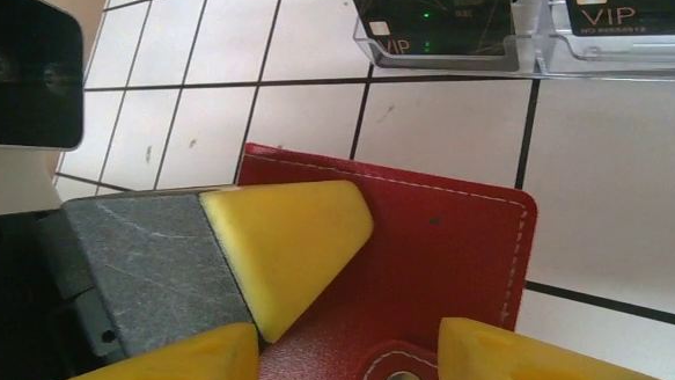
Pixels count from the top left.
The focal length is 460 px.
**Bucketing x into two bins where bin 0 is the right half, which does the red folding wallet fall in, column 1 or column 0?**
column 0

**If I add a logo on one half, which half keeps it off the red folding wallet, right or left?**
left

